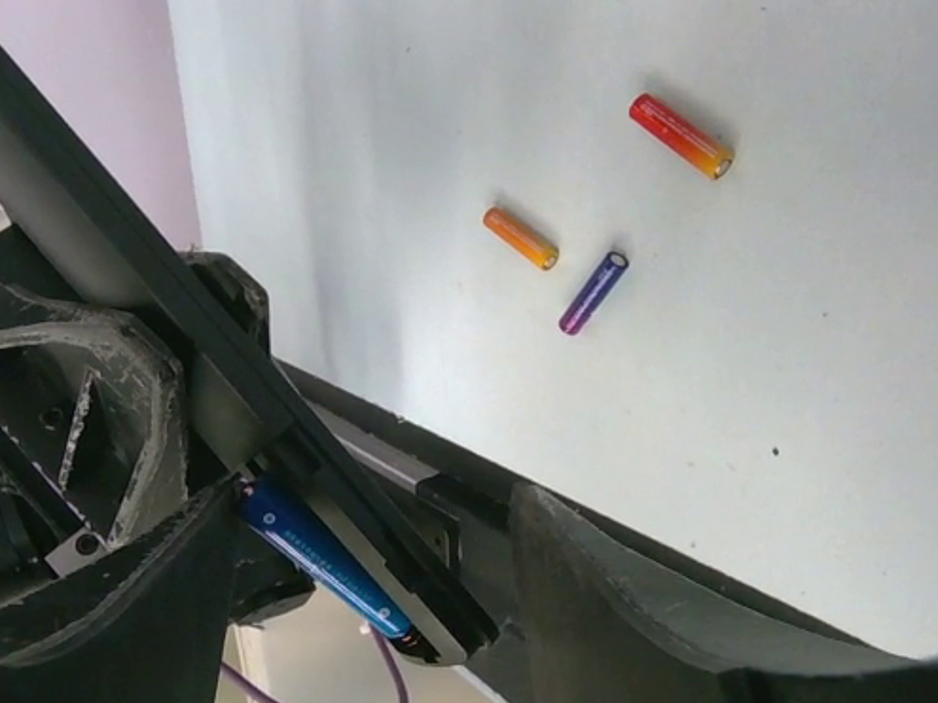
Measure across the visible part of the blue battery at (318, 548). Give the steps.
Real size ~ 4.3 cm
Edge pixels: (243, 488), (410, 622)
Apparent size = sqrt((410 - 243)**2 + (622 - 488)**2) = 214 px
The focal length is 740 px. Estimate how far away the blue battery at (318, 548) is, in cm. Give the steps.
Distance from the camera = focal length * real size / apparent size = 740 * 4.3 / 214 = 14.9 cm
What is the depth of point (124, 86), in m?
0.643
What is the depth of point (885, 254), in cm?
22.8
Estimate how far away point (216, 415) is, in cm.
14.2
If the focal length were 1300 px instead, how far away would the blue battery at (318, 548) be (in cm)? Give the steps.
Distance from the camera = focal length * real size / apparent size = 1300 * 4.3 / 214 = 26.1 cm
